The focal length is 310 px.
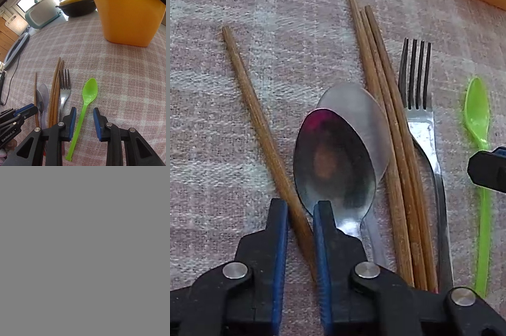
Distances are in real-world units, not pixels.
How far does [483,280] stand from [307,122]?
14.3 cm

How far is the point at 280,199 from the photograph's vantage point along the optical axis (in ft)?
0.387

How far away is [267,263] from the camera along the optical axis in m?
0.084

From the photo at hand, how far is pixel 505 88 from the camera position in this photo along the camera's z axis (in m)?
0.221

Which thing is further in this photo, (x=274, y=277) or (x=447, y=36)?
(x=447, y=36)

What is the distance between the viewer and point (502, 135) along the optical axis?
0.673 feet

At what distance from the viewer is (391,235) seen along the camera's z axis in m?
0.148

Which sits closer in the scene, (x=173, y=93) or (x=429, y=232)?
(x=173, y=93)

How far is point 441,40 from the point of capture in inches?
7.73

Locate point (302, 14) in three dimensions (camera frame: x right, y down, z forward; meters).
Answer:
(-0.017, -0.082, 0.152)

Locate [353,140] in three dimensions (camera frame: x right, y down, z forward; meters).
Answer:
(0.007, -0.012, 0.140)

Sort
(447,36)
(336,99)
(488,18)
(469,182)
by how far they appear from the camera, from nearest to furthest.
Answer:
(336,99) → (469,182) → (447,36) → (488,18)

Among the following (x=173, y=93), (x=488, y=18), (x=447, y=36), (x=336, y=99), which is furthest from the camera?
(x=488, y=18)

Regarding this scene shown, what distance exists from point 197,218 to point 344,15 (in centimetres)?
13.2

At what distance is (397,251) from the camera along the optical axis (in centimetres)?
14.5

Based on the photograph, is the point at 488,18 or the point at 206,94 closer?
the point at 206,94

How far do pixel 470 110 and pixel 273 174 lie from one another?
13.2cm

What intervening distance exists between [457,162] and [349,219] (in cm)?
8.1

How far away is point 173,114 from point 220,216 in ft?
0.154

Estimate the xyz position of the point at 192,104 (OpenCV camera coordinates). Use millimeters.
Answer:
(-61, -26, 120)

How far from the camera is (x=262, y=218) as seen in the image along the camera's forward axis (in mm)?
125

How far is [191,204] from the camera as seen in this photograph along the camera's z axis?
11.3 cm

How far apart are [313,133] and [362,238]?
0.172 feet
